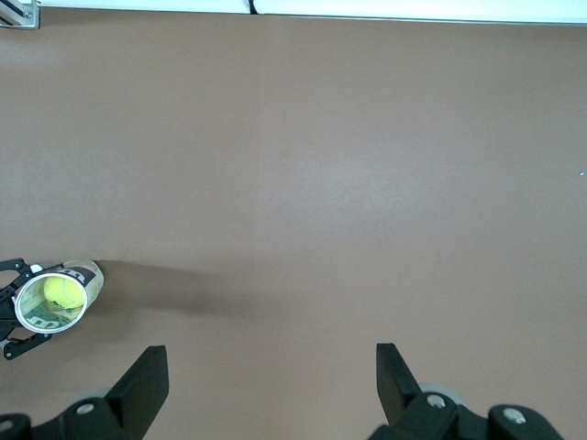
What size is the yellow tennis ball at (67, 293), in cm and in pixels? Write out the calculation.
Actual size ≈ 5.9 cm
Edge pixels: (44, 286), (83, 299)
Size in pixels = √((83 − 44)² + (299 − 286)²) = 41 px
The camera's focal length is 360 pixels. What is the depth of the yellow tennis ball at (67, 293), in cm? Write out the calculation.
Distance = focal length × actual size / size in pixels = 360 × 5.9 / 41 = 51.8 cm
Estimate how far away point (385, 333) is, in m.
0.641
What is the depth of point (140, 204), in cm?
63.9
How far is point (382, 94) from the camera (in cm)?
63.3
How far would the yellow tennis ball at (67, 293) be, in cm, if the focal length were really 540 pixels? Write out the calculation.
Distance = focal length × actual size / size in pixels = 540 × 5.9 / 41 = 77.7 cm
